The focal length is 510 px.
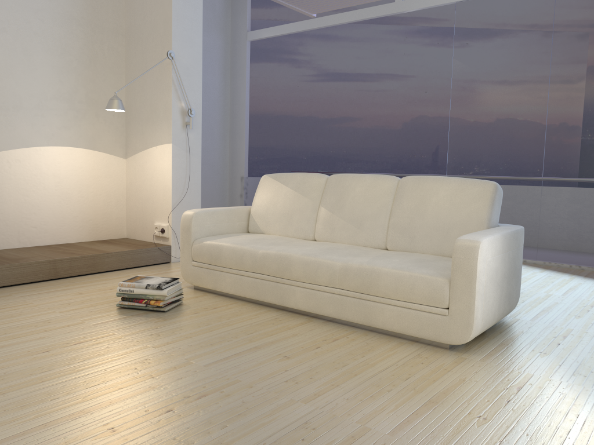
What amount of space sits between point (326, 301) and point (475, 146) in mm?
3358

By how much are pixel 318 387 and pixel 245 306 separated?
1288 millimetres

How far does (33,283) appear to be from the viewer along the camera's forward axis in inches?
147

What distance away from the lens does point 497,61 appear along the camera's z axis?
5.34 meters

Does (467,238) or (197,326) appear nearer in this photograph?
(467,238)

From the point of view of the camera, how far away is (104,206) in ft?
16.1

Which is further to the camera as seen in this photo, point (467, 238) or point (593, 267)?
point (593, 267)

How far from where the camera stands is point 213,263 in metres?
3.53

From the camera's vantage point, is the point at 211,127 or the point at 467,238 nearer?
the point at 467,238

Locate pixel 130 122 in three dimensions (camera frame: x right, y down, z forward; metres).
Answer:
(-1.61, -0.97, 4.98)

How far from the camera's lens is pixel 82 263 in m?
4.03

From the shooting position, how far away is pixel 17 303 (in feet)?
10.5

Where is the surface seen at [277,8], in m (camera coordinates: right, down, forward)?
(-0.42, -4.62, 11.08)

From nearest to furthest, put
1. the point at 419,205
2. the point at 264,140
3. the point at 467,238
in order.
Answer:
the point at 467,238 < the point at 419,205 < the point at 264,140

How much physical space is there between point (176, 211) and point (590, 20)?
13.9ft

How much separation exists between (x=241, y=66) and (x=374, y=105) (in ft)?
13.8

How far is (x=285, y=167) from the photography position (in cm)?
1100

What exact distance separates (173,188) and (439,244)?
2.57 meters

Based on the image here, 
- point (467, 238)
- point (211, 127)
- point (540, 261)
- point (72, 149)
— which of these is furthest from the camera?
point (211, 127)

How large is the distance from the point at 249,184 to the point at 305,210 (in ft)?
13.4

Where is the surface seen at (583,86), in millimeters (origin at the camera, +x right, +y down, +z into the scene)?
(2711, -1288, 4872)

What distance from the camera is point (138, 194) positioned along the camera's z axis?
4.96 meters

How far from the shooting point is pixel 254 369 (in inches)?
87.7
